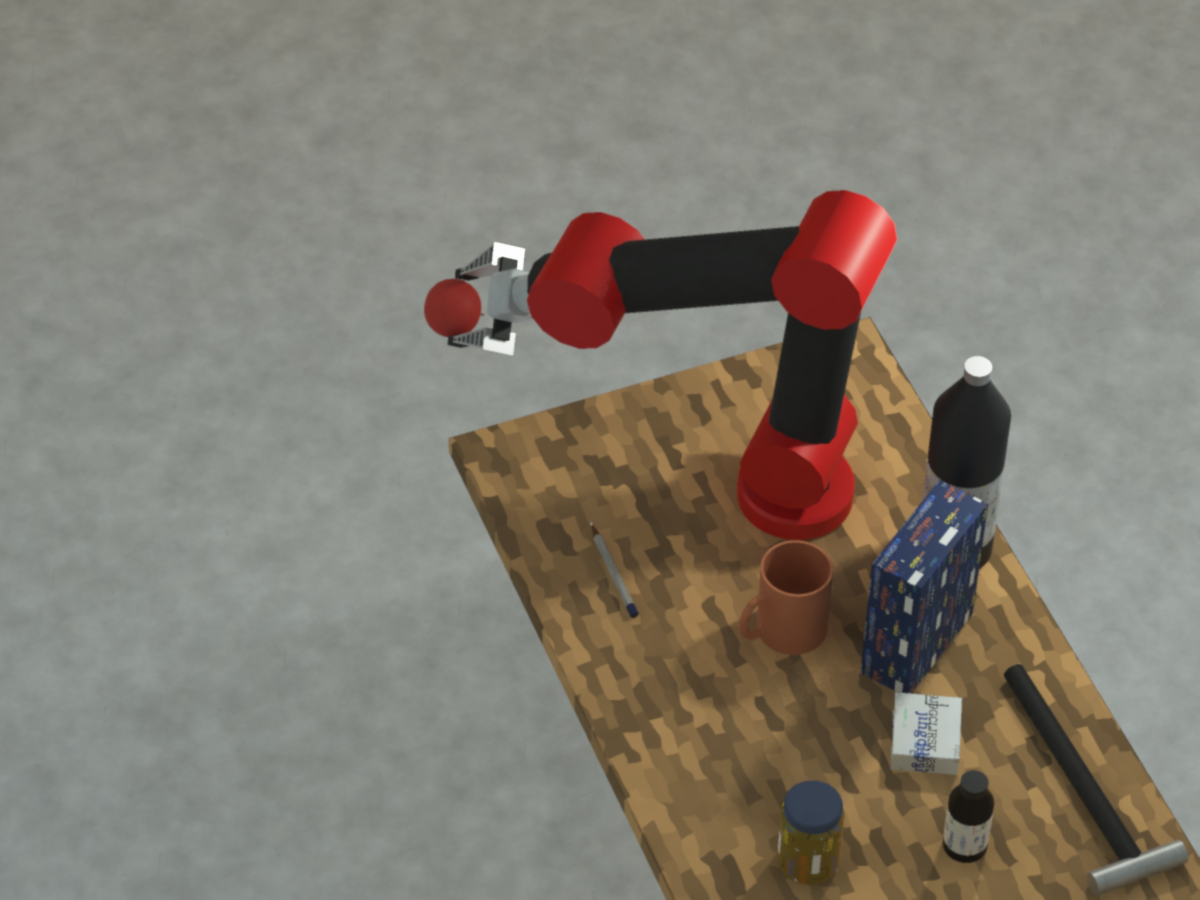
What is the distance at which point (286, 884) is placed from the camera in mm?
4893

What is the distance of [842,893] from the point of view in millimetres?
3820

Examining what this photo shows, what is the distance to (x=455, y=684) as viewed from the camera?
16.813 feet

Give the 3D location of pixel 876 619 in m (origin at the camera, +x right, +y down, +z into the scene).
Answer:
(0.308, 0.189, 3.931)

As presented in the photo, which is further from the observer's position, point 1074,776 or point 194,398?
point 194,398

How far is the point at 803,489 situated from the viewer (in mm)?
4081

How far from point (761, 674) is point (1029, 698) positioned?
30.3 cm

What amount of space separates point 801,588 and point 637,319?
159.3cm

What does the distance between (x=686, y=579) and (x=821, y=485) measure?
0.636 feet

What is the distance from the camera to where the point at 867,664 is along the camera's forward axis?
13.114ft

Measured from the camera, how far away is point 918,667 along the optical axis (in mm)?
3975

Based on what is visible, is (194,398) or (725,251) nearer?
(725,251)

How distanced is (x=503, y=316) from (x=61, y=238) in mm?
1827

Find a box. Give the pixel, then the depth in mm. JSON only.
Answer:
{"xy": [923, 588], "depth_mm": 3852}

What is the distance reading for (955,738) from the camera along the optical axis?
3.92m

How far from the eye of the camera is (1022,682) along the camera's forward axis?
13.053 feet

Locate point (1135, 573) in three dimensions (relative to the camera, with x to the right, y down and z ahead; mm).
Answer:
(799, 184, 5272)

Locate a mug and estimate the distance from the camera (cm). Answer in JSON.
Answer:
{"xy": [791, 598], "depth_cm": 395.7}
